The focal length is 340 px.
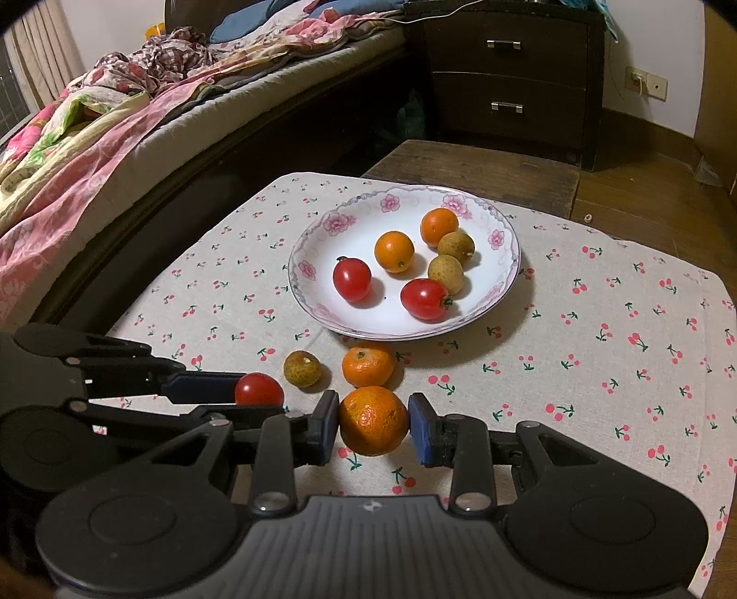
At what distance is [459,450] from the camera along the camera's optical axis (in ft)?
0.259

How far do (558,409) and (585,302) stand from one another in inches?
3.79

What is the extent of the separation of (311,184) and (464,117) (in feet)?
2.387

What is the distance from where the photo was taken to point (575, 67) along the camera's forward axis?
1.935 feet

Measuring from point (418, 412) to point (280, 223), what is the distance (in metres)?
0.324

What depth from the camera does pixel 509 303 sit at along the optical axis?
0.250 m

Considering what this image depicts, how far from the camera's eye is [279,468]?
68 millimetres

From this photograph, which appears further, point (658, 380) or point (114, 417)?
point (658, 380)

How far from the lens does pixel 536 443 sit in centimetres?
7.6

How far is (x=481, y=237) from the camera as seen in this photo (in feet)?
0.922

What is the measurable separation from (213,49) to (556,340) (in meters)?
1.560

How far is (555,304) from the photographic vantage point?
0.238 metres

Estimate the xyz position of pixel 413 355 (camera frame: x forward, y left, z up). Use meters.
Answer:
(0.238, -0.029, -0.025)

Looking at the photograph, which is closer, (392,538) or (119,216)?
(392,538)

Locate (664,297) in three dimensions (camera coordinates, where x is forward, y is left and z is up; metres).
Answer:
(0.212, -0.249, 0.019)

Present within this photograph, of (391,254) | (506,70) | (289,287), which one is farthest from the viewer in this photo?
(506,70)

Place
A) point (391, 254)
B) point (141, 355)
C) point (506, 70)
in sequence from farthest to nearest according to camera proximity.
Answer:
point (506, 70), point (391, 254), point (141, 355)

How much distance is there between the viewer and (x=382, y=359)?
21.7 cm

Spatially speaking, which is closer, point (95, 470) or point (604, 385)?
point (95, 470)

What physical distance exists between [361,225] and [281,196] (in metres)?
0.163

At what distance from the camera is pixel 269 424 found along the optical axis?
0.301 ft

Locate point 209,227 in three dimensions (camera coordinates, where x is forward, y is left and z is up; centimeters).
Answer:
(45.1, 23.9, 13.6)

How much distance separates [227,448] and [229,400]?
11.9 cm
